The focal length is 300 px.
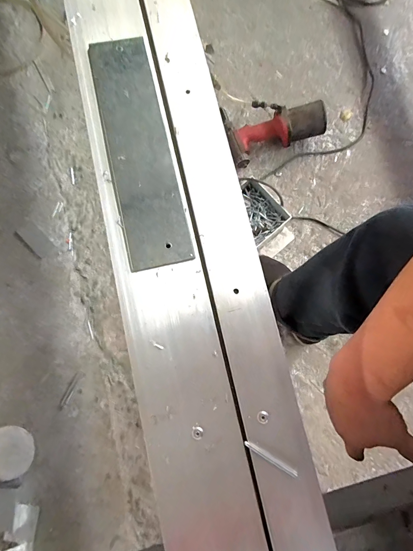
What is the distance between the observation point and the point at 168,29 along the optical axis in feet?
1.095

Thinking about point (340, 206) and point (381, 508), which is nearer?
point (381, 508)

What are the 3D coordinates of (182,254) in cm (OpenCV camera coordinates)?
(-2.2, -1.9, 28.3)

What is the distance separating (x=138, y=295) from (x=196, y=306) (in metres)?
0.054

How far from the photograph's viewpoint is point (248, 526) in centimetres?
24.8

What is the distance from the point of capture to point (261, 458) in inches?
10.05

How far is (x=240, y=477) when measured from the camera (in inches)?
9.96

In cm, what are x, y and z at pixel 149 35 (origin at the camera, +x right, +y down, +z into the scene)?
(-6.2, -26.2, 33.7)

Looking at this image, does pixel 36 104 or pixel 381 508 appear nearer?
pixel 381 508

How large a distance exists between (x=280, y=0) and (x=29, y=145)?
1.007m

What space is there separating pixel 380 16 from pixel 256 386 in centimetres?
136.8

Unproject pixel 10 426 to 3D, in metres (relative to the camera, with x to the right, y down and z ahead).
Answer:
(-0.480, 0.369, 0.741)

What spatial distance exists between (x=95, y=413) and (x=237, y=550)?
0.621 m

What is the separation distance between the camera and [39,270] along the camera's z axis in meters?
0.834

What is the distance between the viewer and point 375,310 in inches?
11.66

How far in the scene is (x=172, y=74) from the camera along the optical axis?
32.5 cm

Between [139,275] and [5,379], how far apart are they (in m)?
0.716

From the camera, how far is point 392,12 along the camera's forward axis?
1018 millimetres

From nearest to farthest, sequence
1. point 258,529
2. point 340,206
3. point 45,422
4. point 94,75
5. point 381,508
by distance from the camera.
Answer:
point 258,529 < point 94,75 < point 381,508 < point 45,422 < point 340,206

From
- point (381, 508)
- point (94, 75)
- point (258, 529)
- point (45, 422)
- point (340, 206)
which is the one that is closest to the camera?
point (258, 529)

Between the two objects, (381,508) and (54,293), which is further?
(54,293)

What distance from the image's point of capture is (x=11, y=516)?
715mm

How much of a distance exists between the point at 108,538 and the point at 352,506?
0.640 m
